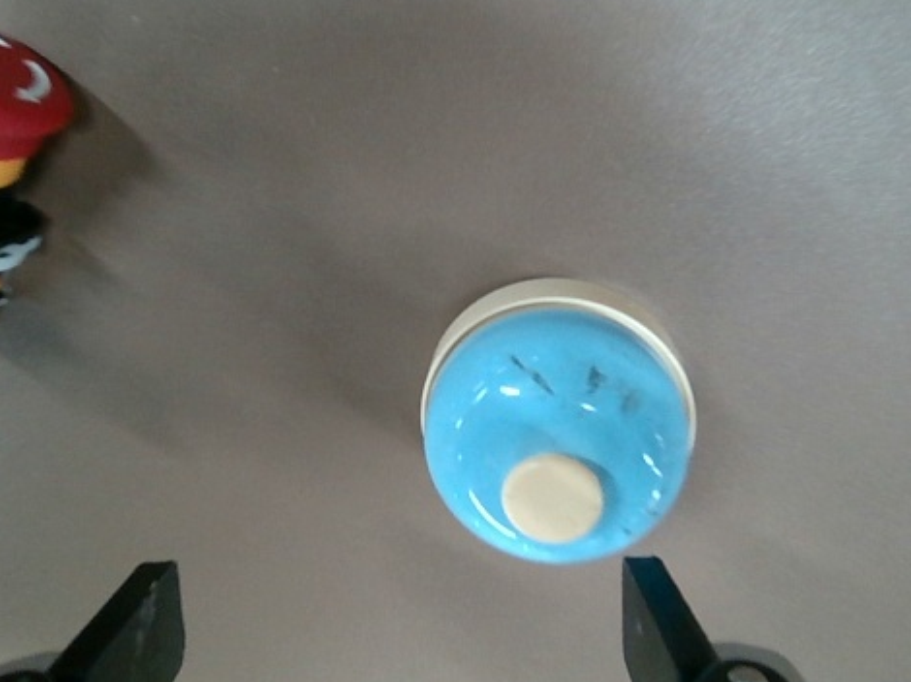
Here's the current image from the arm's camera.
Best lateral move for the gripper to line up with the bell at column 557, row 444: right.
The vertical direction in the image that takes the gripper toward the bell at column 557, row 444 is up.
